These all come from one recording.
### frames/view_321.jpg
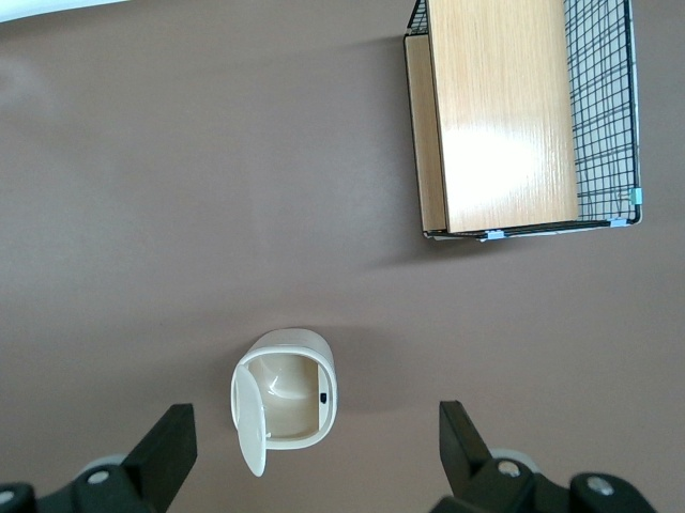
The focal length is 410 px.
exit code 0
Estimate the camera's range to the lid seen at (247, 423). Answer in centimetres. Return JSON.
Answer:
{"result_cm": 51.1}
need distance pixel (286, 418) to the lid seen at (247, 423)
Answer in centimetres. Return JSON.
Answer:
{"result_cm": 8.5}
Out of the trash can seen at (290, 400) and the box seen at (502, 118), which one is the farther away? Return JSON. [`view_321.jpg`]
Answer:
{"result": "trash can"}
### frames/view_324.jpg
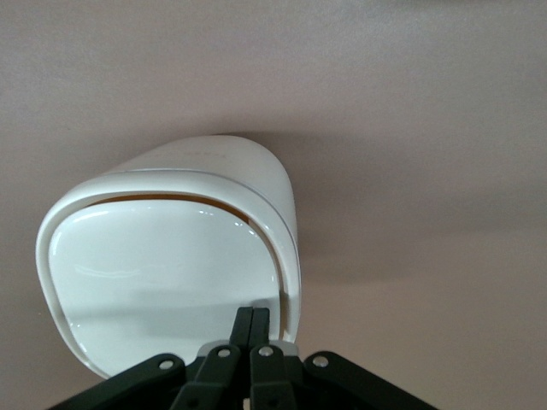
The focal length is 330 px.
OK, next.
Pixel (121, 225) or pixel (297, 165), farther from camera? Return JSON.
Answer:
{"result": "pixel (297, 165)"}
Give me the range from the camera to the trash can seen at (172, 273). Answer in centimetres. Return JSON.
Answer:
{"result_cm": 15.7}
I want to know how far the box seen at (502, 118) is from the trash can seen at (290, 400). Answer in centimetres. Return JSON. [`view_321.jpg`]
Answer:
{"result_cm": 48.9}
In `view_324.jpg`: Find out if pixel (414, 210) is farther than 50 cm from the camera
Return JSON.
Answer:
{"result": false}
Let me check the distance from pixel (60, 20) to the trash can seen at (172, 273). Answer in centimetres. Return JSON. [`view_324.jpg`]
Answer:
{"result_cm": 22.3}
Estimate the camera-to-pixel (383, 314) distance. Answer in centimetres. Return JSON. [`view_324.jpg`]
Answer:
{"result_cm": 32.7}
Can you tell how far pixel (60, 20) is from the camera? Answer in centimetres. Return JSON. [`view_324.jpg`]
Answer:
{"result_cm": 24.5}
